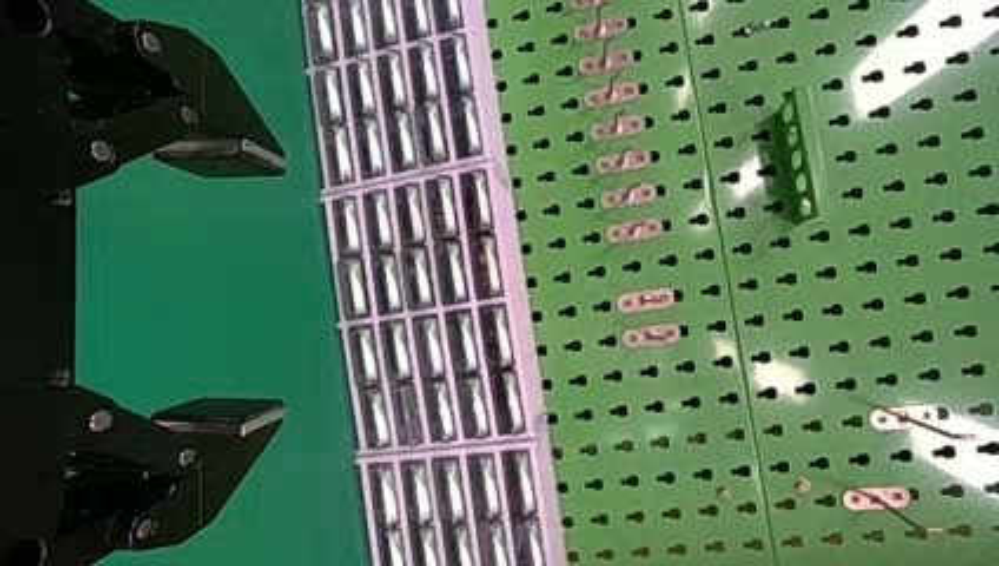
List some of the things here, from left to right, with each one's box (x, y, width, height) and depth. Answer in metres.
green perforated board: [490, 0, 509, 564], 0.687 m
green metal bracket: [761, 87, 66, 137], 0.644 m

